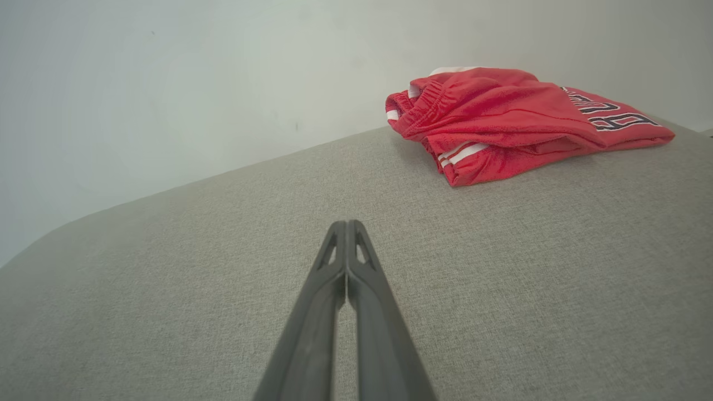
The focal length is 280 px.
<question>which is deeper the point at column 131, row 292 or the point at column 647, row 97</question>
<answer>the point at column 647, row 97</answer>
<question>Compared with the point at column 272, row 221, is the point at column 228, row 120 farther from the camera? Answer yes or no.</question>
<answer>yes</answer>
<question>Work out how far the point at column 647, row 97 is from the point at column 75, row 100. Report lengths in cm. No need to be exact.</question>
<answer>~125 centimetres</answer>
